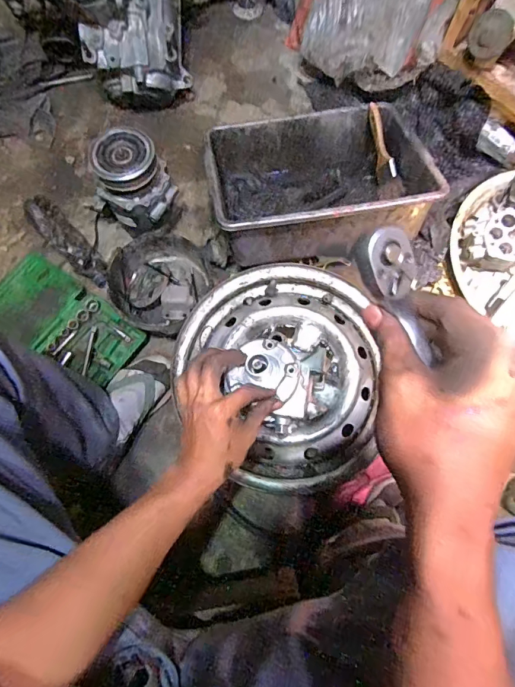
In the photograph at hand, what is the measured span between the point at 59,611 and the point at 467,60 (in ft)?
3.523

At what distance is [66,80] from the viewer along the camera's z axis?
958 millimetres

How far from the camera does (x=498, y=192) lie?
2.678 ft

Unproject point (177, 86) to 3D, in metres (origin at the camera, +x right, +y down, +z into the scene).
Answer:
(-0.175, -0.564, 0.902)

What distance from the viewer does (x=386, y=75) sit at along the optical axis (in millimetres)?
870

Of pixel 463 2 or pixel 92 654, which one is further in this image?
pixel 463 2

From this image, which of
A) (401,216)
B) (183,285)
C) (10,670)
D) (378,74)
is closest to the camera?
(10,670)

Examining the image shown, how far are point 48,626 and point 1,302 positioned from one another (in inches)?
26.98

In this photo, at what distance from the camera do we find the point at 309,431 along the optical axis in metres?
0.620

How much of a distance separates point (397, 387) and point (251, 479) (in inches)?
16.94

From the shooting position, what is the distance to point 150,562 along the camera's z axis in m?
0.380

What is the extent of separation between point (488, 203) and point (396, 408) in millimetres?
775

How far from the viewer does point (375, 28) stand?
87.3cm

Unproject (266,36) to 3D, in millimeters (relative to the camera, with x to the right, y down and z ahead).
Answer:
(23, -752, 1008)

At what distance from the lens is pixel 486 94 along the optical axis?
30.61 inches

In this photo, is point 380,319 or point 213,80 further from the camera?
point 213,80

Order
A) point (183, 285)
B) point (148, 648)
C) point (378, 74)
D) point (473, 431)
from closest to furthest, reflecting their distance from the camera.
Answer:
point (473, 431) → point (148, 648) → point (183, 285) → point (378, 74)

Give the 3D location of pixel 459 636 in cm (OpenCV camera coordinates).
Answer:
(9.7, 14.0, 19.7)

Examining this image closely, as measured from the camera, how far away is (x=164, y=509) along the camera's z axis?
407mm

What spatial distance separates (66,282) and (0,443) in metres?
0.511

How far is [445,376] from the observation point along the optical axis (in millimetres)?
214

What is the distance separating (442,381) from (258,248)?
54.4 centimetres

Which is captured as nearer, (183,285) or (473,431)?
(473,431)
